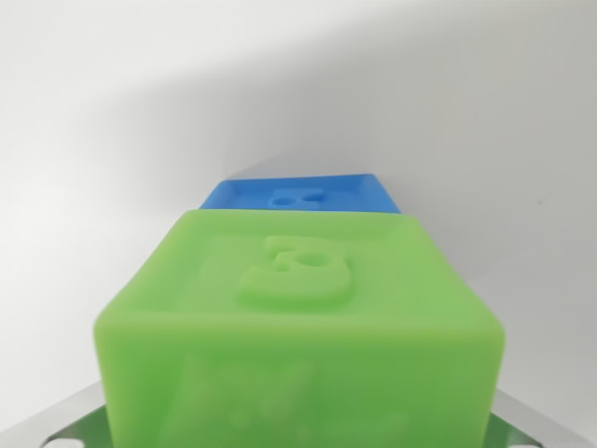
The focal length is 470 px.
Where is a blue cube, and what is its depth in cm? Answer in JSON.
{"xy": [353, 191], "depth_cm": 15.0}
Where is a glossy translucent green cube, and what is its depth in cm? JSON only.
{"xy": [270, 329], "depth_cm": 7.2}
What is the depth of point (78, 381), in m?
0.184
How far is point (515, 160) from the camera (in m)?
0.159
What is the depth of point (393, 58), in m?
0.149
